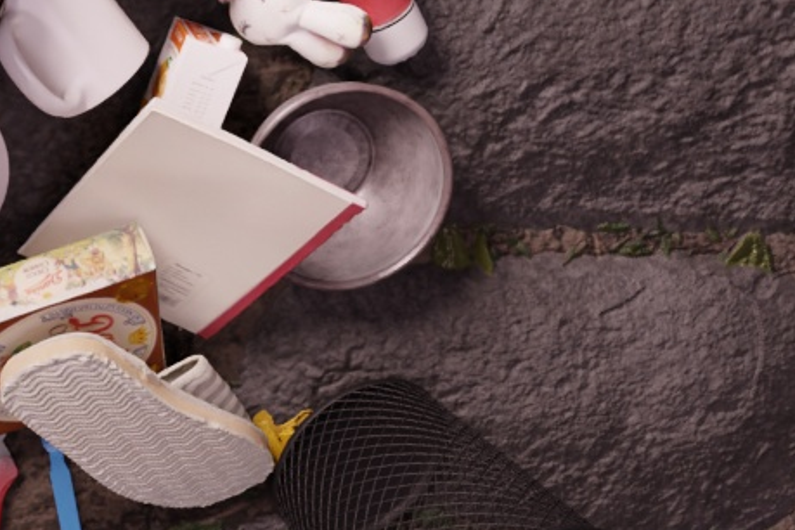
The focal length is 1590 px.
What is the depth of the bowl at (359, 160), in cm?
107.3
